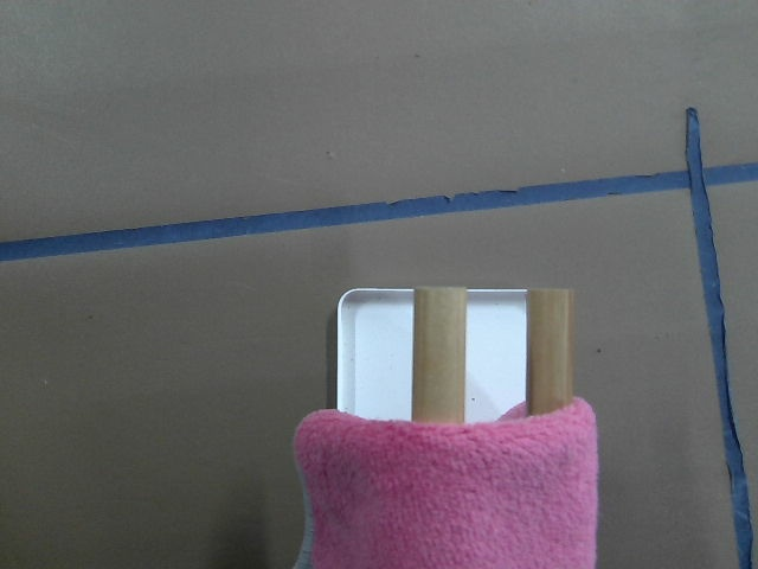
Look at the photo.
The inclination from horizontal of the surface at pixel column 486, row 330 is 1 deg.
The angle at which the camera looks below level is 87 deg.
